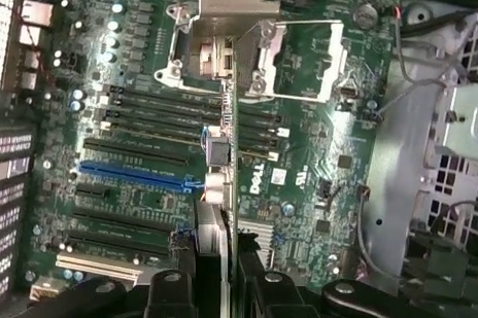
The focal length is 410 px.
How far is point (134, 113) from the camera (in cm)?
34.6
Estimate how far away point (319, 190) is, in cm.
34.6
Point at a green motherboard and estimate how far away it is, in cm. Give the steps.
Pixel: (103, 107)
Edges: (34, 100), (376, 122)
Size in pixels = sqrt((376 - 34)^2 + (122 - 100)^2) = 343 px
Physical size ≈ 29.2 cm
Distance = focal length * physical size / size in pixels = 410 * 29.2 / 343 = 34.9 cm
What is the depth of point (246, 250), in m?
0.138
